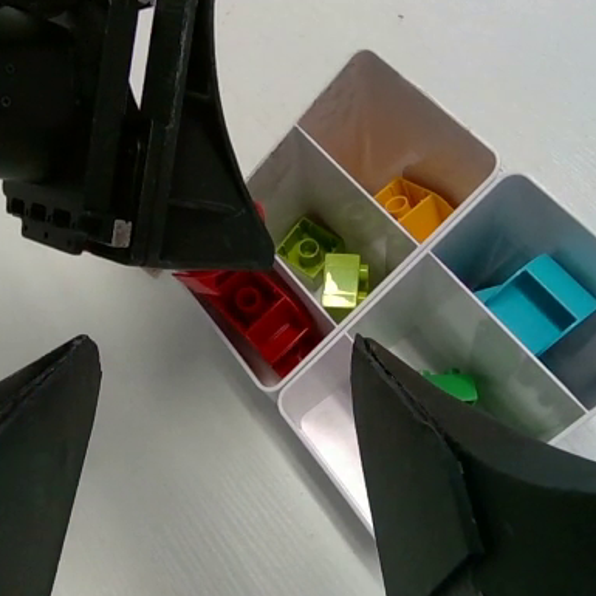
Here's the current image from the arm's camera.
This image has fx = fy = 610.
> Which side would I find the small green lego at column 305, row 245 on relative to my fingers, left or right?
The lateral correction needed for the small green lego at column 305, row 245 is to the right.
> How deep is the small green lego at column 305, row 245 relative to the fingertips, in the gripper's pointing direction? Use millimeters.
The forward offset of the small green lego at column 305, row 245 from the gripper's fingertips along the gripper's pointing direction is 182 mm.
